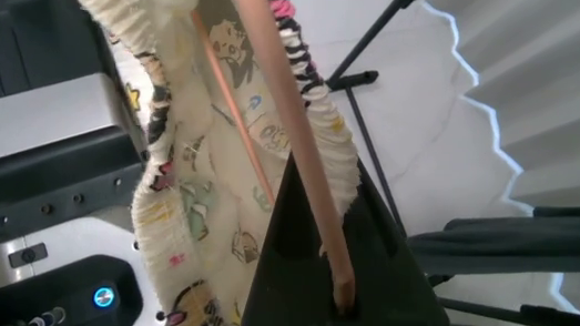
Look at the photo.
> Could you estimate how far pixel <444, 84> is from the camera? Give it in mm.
Roughly 1390 millimeters.
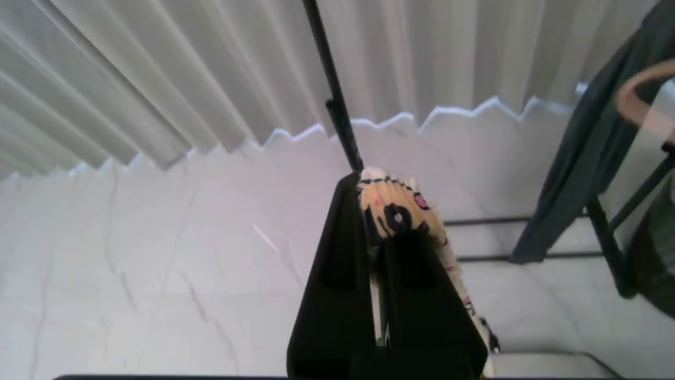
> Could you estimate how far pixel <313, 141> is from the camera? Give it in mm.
Roughly 1683 millimeters.
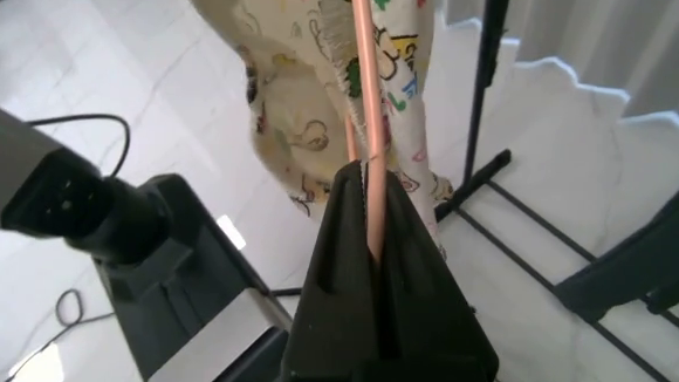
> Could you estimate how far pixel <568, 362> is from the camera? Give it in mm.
Roughly 937 millimeters.
